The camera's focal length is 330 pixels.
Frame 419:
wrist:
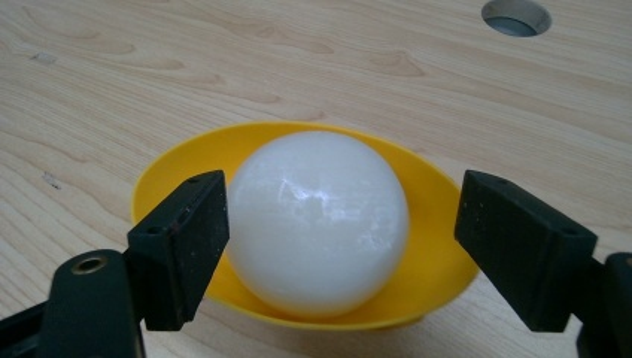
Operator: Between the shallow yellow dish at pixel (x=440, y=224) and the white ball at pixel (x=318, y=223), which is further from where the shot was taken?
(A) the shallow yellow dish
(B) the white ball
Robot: A
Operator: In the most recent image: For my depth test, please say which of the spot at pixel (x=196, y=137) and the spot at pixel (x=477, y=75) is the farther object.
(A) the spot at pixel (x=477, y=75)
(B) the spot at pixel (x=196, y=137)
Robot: A
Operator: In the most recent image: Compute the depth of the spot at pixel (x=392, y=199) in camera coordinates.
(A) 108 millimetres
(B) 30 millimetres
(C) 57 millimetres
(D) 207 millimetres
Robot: A
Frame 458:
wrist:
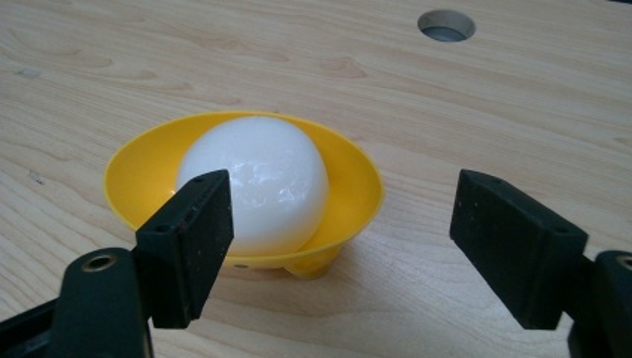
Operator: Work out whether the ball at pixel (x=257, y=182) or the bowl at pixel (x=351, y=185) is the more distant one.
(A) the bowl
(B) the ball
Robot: A
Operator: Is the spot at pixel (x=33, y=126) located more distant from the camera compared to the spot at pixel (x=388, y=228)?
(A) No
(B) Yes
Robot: B
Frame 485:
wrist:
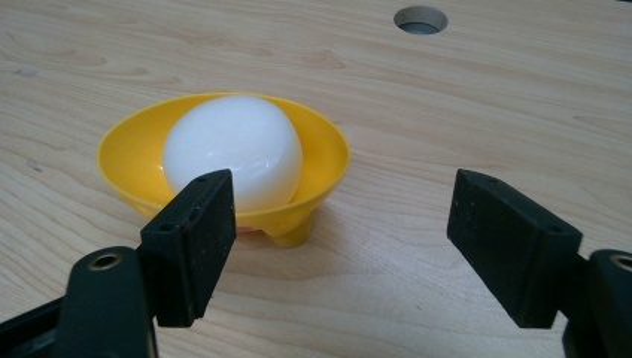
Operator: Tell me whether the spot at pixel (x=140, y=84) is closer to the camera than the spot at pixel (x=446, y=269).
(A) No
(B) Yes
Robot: A
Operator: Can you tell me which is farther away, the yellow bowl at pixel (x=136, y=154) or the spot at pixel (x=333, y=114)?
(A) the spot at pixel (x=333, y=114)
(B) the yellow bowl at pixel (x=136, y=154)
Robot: A
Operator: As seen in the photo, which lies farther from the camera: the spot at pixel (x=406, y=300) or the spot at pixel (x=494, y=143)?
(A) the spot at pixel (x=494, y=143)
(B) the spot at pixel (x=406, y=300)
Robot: A
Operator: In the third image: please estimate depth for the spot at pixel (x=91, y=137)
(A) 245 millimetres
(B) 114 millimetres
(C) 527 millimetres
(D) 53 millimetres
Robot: A
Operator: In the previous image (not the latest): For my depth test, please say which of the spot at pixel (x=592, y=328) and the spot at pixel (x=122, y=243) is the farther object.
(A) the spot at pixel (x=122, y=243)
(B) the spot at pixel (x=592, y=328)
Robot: A
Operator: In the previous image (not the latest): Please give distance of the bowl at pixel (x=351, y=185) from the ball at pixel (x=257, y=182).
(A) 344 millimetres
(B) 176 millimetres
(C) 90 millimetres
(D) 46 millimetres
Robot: D
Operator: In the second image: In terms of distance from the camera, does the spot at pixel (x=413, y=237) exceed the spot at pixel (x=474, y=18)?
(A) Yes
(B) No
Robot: B
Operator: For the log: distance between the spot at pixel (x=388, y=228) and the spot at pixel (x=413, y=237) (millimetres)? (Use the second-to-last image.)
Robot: 15 millimetres.
